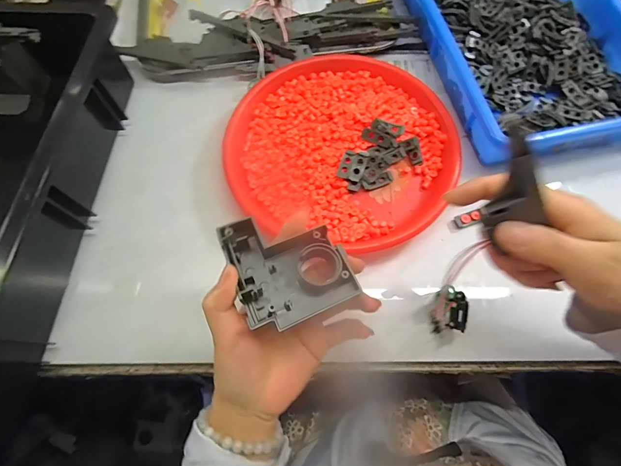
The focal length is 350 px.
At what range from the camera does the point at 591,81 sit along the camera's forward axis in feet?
1.353

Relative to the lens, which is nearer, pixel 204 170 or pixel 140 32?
pixel 204 170

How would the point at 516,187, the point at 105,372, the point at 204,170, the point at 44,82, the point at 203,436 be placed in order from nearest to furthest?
the point at 516,187
the point at 203,436
the point at 105,372
the point at 204,170
the point at 44,82

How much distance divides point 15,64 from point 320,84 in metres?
0.348

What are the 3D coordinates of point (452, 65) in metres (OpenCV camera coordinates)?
(0.172, -0.203, 0.399)

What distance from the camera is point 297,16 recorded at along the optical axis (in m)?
0.476

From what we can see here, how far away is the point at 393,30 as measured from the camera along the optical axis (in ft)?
1.478

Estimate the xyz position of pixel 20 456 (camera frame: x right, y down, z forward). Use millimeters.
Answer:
(-469, 360, 616)

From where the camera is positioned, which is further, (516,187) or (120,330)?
(120,330)

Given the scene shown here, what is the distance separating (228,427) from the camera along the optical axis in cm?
25.7

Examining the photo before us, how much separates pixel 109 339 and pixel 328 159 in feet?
0.941

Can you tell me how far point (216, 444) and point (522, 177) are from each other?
0.256m

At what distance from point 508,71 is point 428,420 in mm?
429

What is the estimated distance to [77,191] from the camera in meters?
0.357

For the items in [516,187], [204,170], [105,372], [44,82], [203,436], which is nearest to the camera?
[516,187]

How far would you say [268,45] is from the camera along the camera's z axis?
0.425m

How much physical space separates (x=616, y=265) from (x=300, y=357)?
0.686 ft

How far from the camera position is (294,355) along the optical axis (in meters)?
0.271

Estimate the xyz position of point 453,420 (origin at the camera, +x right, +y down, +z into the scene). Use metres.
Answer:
(0.156, 0.203, 0.380)

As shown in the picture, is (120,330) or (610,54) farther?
(610,54)

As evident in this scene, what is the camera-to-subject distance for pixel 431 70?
17.98 inches

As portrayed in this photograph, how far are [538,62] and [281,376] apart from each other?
18.93 inches

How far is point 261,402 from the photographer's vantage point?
0.256m
